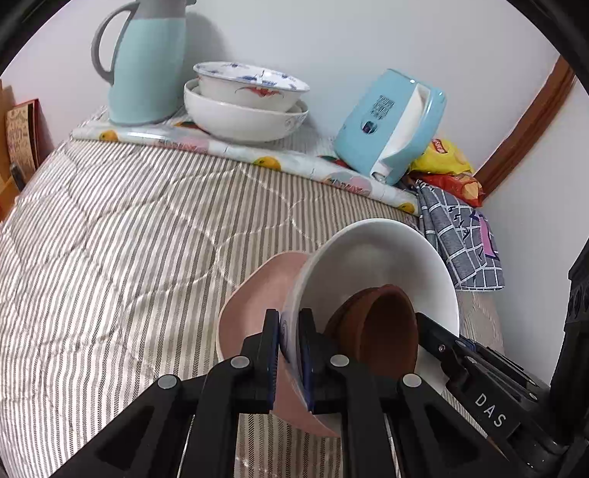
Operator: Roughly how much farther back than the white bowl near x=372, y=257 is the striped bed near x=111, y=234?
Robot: 41mm
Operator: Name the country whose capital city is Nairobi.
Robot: Kenya
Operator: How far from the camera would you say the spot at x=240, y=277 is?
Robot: 218mm
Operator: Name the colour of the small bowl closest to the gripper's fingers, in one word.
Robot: Brown
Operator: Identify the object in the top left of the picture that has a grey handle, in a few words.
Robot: A light blue pitcher
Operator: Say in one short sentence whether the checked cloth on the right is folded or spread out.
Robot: The checked cloth is folded.
